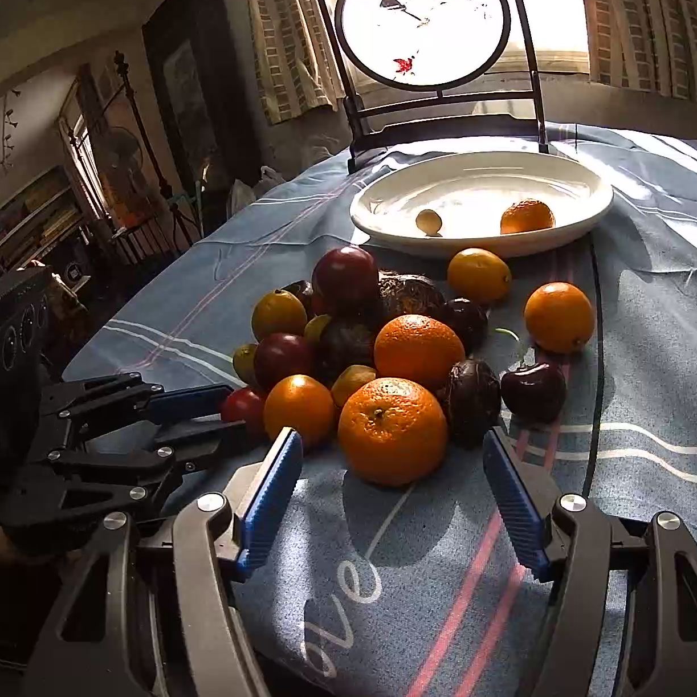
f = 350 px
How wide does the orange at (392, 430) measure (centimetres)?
4.2 centimetres
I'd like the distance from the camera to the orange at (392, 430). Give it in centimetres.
12.7 centimetres
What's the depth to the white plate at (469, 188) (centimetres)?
37.2 centimetres
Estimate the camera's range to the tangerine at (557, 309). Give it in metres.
0.162 metres
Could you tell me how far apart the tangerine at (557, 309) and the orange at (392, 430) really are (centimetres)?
10.2 centimetres
